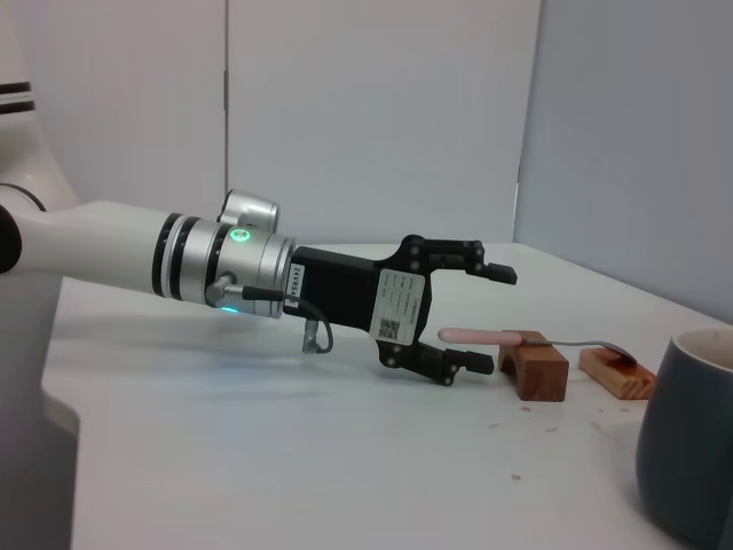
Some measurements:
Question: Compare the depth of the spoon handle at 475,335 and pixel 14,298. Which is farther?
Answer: Pixel 14,298.

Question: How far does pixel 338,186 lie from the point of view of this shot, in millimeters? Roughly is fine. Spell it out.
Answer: Eight hundred eighty-nine millimetres.

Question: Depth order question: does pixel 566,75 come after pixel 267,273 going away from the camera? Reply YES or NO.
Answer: YES.

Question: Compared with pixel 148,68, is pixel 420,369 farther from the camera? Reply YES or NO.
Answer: NO.

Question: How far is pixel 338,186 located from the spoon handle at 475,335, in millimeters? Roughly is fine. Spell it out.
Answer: Four hundred sixty-eight millimetres.

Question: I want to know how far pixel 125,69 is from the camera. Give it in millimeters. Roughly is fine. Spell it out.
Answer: Seven hundred seventy-two millimetres.

